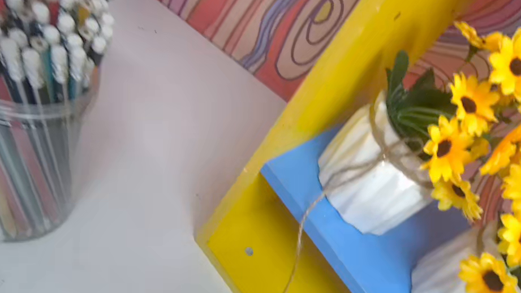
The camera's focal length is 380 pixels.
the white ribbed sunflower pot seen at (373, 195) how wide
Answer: 6.9 cm
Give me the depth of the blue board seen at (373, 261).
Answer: 30.2 cm
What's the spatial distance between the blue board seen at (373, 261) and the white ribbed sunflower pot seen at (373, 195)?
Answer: 6.1 cm
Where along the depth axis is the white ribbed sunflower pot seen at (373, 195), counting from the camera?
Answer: 26.6 cm
